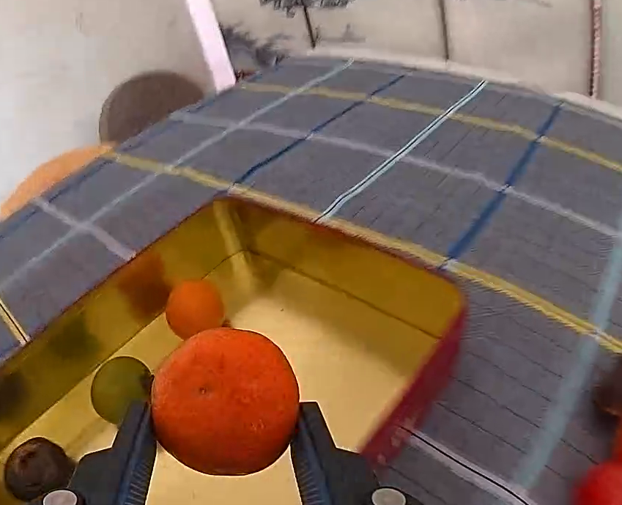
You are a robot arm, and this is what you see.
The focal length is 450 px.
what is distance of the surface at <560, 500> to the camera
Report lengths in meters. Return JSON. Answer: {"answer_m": 0.158}
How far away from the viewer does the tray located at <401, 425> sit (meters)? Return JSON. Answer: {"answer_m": 0.176}
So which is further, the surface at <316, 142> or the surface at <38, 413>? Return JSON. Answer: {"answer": "surface at <316, 142>"}
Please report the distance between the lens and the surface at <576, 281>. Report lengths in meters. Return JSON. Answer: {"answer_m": 0.254}
